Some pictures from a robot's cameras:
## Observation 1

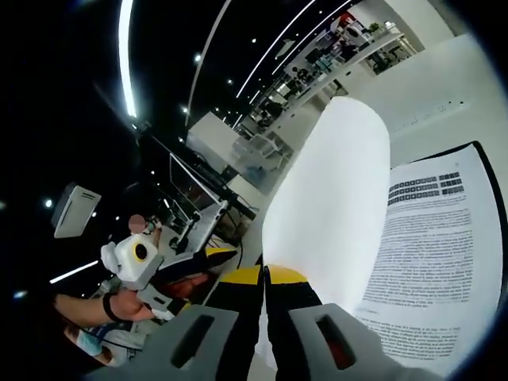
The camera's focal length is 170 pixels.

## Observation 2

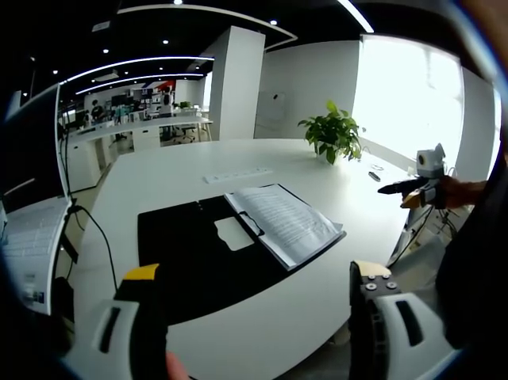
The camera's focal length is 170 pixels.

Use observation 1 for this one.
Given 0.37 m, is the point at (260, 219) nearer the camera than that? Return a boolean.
false
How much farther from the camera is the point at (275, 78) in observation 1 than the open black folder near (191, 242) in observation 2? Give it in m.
4.18 m
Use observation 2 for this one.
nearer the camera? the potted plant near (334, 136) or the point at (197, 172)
the point at (197, 172)
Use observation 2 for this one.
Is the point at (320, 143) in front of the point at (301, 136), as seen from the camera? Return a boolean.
true
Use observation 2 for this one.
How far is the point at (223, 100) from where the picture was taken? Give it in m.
2.53 m
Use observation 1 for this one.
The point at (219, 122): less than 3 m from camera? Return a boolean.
false
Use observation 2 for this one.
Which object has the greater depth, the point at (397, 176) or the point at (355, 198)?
the point at (397, 176)
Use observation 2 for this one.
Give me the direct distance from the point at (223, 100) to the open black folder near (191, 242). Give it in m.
2.77 m
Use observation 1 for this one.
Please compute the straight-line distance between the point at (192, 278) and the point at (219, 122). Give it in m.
5.04 m
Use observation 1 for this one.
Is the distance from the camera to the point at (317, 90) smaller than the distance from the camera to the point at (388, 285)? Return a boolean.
false
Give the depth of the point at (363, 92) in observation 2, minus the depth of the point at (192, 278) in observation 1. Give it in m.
1.59 m
